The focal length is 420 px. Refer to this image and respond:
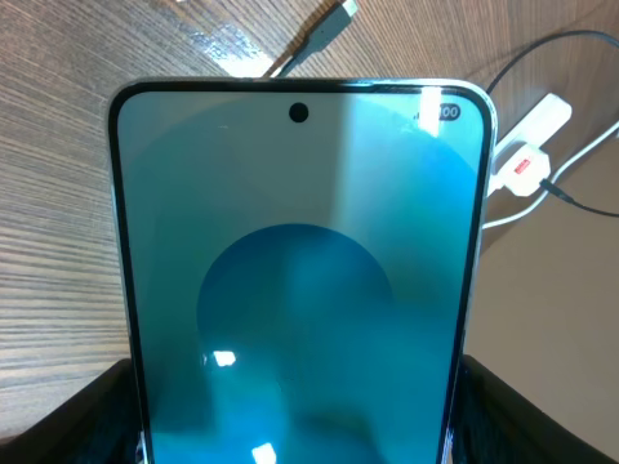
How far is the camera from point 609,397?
0.73 meters

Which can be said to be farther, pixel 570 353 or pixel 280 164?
pixel 570 353

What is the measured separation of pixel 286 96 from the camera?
2.87 inches

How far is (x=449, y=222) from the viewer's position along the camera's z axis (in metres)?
0.08

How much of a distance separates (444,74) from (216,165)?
0.942 feet

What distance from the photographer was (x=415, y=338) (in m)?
0.09

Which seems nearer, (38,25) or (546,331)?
(38,25)

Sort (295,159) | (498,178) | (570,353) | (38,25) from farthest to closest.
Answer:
(570,353) → (498,178) → (38,25) → (295,159)

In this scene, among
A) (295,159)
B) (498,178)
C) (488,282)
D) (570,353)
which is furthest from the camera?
(488,282)

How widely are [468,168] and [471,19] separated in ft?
0.86

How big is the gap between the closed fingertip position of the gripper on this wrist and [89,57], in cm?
14.6

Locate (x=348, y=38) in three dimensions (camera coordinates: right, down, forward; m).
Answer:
(0.022, -0.108, 0.234)

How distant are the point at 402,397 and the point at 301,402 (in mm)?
22

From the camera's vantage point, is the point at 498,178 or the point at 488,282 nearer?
the point at 498,178

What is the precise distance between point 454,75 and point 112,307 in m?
0.30

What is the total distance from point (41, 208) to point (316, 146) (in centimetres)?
17.5

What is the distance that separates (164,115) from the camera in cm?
7.4

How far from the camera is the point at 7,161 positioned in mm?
169

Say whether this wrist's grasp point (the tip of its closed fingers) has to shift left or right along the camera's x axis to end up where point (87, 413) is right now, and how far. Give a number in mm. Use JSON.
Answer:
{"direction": "left", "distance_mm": 32}

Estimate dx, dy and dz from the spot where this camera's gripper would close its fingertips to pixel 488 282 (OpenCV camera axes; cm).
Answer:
(36.9, 7.0, 77.0)

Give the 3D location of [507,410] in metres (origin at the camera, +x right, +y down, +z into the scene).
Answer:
(0.032, 0.029, 0.068)

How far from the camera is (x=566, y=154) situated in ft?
2.28

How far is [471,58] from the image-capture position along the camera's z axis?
1.062ft

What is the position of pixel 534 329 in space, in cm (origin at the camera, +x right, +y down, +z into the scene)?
(42.8, 18.6, 80.5)

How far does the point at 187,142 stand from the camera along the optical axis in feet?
0.25

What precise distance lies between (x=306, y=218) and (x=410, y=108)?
0.03 metres

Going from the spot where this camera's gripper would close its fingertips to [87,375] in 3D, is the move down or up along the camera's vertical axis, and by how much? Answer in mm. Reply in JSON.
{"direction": "down", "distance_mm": 81}
